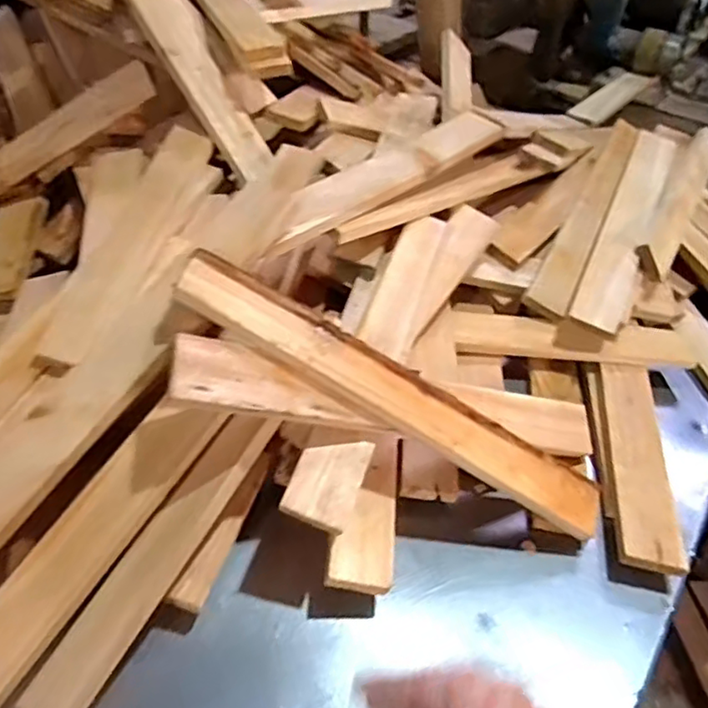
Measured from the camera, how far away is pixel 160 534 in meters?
0.625

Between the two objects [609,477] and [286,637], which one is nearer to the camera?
[286,637]

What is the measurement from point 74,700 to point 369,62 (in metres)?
1.218

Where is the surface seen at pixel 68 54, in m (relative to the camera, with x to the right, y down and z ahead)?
(-0.522, -0.548, 1.137)

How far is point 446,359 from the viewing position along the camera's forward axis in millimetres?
870

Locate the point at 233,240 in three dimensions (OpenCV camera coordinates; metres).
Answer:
(-0.169, -0.159, 0.871)

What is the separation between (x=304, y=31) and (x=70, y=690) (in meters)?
1.265

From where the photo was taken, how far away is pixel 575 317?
91.4cm

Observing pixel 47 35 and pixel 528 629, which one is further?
pixel 47 35

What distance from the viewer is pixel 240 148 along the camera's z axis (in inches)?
37.96

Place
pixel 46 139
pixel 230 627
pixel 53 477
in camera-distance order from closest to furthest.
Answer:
pixel 53 477 < pixel 230 627 < pixel 46 139

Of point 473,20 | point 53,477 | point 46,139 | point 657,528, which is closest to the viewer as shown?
point 53,477

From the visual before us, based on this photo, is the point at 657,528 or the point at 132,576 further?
the point at 657,528

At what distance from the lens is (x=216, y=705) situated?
0.599 meters

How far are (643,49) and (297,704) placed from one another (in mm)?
1845

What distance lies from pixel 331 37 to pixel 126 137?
1.755ft

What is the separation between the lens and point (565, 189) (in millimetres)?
1135

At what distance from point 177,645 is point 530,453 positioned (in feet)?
1.434

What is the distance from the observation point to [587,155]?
1.218 meters

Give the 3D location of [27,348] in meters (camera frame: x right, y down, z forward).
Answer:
(-0.394, -0.007, 0.749)

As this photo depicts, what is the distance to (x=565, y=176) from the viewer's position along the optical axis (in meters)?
1.168

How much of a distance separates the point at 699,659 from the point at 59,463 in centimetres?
149.7

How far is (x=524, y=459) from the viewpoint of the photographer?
0.718 m
